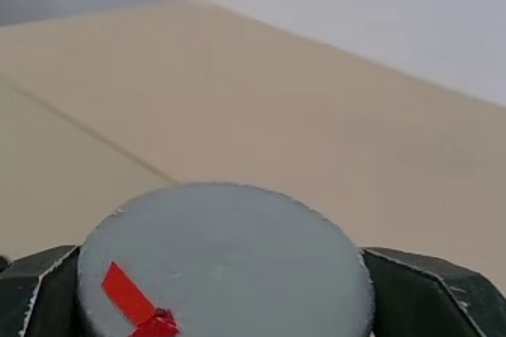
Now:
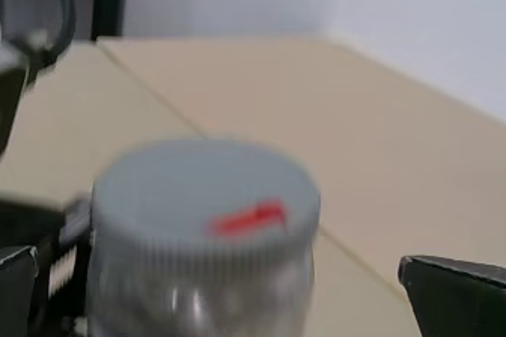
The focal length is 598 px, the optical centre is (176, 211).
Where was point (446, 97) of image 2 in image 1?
[324, 48]
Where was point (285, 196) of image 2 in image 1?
moved
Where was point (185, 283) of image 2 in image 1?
moved
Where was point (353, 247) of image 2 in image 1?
hidden
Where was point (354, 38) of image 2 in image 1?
out of view
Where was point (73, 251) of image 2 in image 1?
out of view
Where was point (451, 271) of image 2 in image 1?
on the gripper
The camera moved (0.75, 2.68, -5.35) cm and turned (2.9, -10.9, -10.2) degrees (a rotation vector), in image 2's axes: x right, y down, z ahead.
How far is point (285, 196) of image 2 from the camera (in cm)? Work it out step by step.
Match in image 1: it moved, so can't triangulate
Depth ≈ 11.7 cm
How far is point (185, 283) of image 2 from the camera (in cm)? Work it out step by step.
Match in image 1: it moved, so can't triangulate
Depth ≈ 10.9 cm
